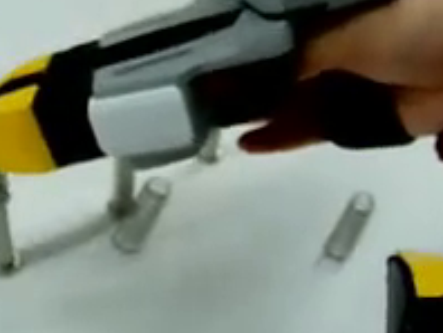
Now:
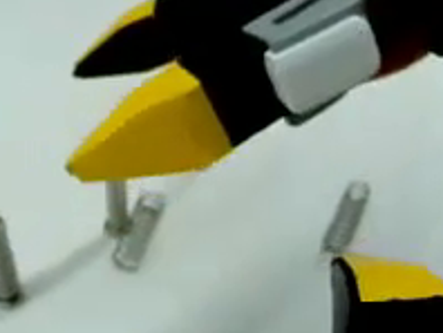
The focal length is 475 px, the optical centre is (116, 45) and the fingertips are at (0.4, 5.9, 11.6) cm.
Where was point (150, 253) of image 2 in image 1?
[152, 237]
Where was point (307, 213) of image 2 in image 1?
[310, 218]
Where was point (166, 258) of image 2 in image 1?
[167, 244]
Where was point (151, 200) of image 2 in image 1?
[158, 185]
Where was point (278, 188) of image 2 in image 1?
[283, 191]
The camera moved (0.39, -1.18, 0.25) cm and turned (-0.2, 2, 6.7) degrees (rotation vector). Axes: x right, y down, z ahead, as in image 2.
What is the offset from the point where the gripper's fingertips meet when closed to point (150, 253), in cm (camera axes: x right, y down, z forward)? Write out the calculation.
Same point in image 1: (152, 237)
Lens distortion: too large to triangulate
Estimated depth ≈ 23.8 cm
Right of the camera ≈ 1.8 cm
Down from the camera ≈ 11.2 cm
From the fingertips = (right, down, depth) − fingertips = (1.8, 11.2, 23.8) − (0.4, 5.9, 11.6) = (1.4, 5.3, 12.2) cm
Between the fingers? no
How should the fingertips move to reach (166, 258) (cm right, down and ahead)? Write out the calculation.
Same point in image 1: (167, 244)
Lens distortion: too large to triangulate
Estimated depth ≈ 23.3 cm
Right of the camera ≈ 2.6 cm
Down from the camera ≈ 11.3 cm
From the fingertips = (right, down, depth) − fingertips = (2.6, 11.3, 23.3) − (0.4, 5.9, 11.6) = (2.2, 5.4, 11.7) cm
Between the fingers? no
